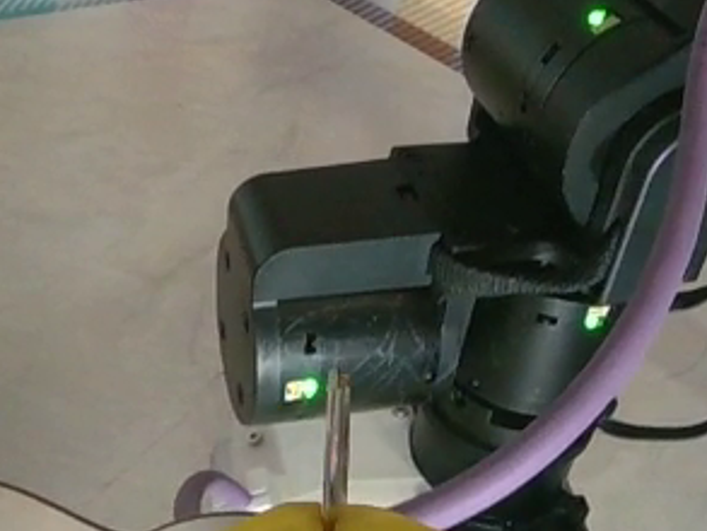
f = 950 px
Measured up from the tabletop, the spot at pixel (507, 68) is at 26.1 centimetres.
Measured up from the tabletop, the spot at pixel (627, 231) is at 24.3 centimetres.
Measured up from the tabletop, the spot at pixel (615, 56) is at 27.9 centimetres.
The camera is 35.2 centimetres above the tabletop.
